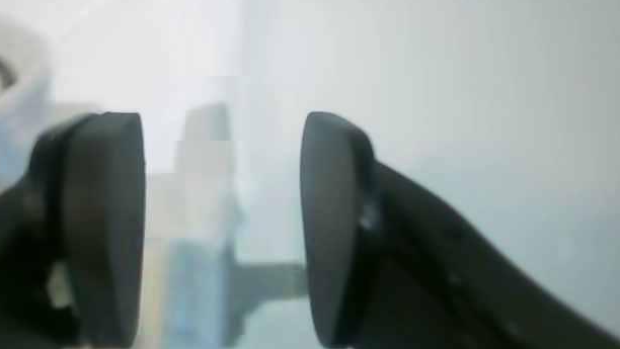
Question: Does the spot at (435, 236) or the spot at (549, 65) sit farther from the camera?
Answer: the spot at (549, 65)

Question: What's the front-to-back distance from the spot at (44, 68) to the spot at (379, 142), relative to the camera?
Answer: about 1.4 in

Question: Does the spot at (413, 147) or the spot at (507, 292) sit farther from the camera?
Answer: the spot at (413, 147)

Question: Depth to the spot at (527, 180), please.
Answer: about 8.1 in

